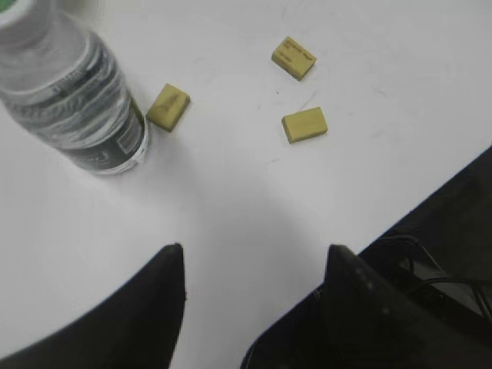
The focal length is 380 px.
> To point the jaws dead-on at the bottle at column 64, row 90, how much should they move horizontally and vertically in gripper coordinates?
Left 8.1 cm, up 4.9 cm
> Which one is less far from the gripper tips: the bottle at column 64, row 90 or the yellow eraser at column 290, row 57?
The bottle
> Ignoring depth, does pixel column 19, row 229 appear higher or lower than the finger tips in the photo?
Higher
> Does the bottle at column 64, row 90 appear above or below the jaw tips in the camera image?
Above
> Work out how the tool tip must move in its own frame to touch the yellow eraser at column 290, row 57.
Right 3.2 cm, up 5.1 cm, forward 21.8 cm
